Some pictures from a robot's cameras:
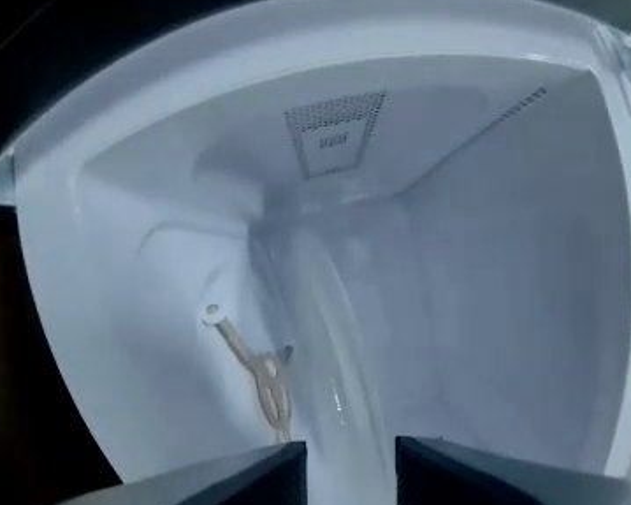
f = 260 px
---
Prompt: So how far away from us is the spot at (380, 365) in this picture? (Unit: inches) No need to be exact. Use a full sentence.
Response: The spot at (380, 365) is at a depth of 12 inches.

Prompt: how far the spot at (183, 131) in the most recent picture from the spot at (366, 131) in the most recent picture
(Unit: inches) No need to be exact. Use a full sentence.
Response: The real-world distance between the spot at (183, 131) in the most recent picture and the spot at (366, 131) in the most recent picture is approximately 5 inches.

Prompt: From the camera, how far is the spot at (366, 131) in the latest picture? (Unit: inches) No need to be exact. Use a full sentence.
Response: The distance between the lens and the spot at (366, 131) in the latest picture is 7 inches.

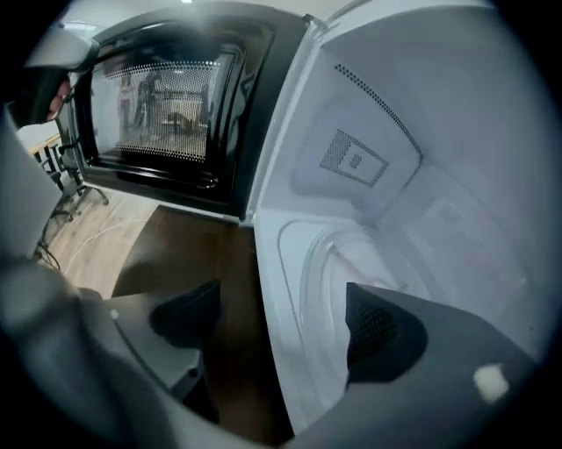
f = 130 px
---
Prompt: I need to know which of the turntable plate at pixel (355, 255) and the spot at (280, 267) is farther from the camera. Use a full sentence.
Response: When the turntable plate at pixel (355, 255) and the spot at (280, 267) are compared by camera distance, the farther is the turntable plate at pixel (355, 255).

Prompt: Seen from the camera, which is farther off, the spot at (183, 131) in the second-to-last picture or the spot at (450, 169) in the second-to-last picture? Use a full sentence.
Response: Of the spot at (183, 131) in the second-to-last picture and the spot at (450, 169) in the second-to-last picture, the more remote from the camera is the spot at (450, 169) in the second-to-last picture.

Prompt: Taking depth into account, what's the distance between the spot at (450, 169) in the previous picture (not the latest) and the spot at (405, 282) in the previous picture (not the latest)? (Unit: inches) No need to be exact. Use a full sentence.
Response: The spot at (405, 282) in the previous picture (not the latest) lies at a distance from the spot at (450, 169) in the previous picture (not the latest) of about 6 inches.

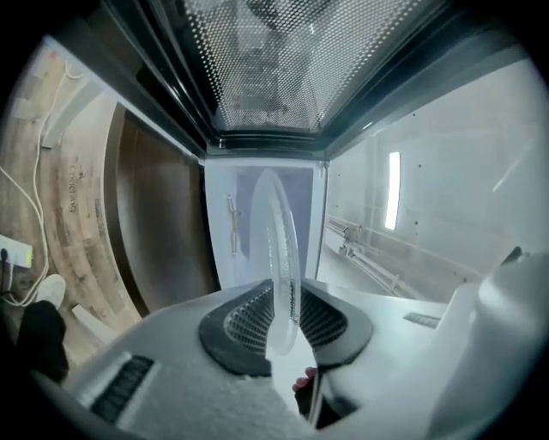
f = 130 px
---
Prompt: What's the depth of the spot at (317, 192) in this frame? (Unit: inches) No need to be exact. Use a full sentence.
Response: The camera sees the spot at (317, 192) at a depth of 10 inches.

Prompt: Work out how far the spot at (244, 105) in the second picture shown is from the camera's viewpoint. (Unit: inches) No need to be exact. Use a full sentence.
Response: The spot at (244, 105) in the second picture shown is at a depth of 4 inches.

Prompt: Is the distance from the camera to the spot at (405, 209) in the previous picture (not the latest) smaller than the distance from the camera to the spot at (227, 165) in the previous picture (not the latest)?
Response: no

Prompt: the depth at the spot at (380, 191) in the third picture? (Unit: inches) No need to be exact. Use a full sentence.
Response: The spot at (380, 191) in the third picture lies at roughly 98 inches from the camera.

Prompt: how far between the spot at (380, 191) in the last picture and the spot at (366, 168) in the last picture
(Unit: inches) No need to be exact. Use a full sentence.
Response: The distance of the spot at (380, 191) in the last picture from the spot at (366, 168) in the last picture is about 30 inches.

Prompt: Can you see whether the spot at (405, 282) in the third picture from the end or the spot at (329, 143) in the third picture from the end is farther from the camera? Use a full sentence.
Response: Checking the spot at (405, 282) in the third picture from the end against the spot at (329, 143) in the third picture from the end, the farther from the camera turns out to be the spot at (405, 282) in the third picture from the end.

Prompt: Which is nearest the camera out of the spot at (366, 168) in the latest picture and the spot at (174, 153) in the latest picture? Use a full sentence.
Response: Measured from the camera, the closer of the spot at (366, 168) in the latest picture and the spot at (174, 153) in the latest picture is the spot at (174, 153) in the latest picture.

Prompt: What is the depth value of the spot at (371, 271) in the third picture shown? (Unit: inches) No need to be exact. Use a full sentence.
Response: The image puts the spot at (371, 271) in the third picture shown at a depth of 81 inches.

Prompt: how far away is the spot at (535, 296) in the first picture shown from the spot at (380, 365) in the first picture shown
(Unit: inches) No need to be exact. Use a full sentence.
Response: The actual distance between the spot at (380, 365) in the first picture shown and the spot at (535, 296) in the first picture shown is close to 9 inches.

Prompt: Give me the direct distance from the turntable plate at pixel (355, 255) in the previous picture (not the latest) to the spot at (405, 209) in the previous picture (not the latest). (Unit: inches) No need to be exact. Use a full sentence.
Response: The direct distance between the turntable plate at pixel (355, 255) in the previous picture (not the latest) and the spot at (405, 209) in the previous picture (not the latest) works out to 6 inches.

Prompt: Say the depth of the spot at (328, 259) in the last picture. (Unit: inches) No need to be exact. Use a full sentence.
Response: The distance between the lens and the spot at (328, 259) in the last picture is 130 inches.

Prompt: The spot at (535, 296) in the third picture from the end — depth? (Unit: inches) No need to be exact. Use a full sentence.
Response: The z-distance from the camera to the spot at (535, 296) in the third picture from the end is 5 inches.

